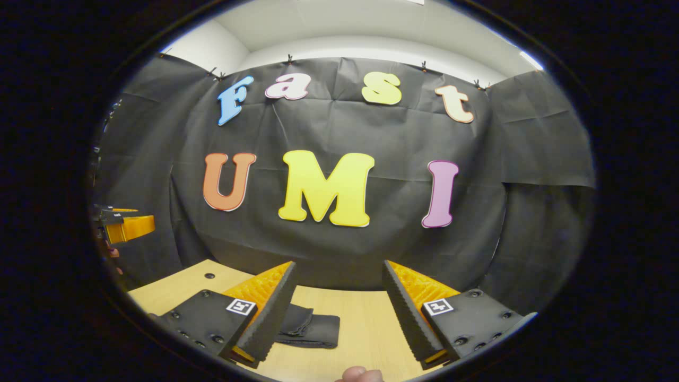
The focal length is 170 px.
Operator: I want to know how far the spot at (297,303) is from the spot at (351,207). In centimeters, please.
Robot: 48.0
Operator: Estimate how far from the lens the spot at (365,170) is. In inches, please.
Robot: 24.6
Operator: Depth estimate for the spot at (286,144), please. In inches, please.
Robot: 25.9
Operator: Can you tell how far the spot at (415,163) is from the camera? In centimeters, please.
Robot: 61.9
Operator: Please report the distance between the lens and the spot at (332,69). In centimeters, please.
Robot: 66.5
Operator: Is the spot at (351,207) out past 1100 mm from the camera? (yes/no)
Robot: No
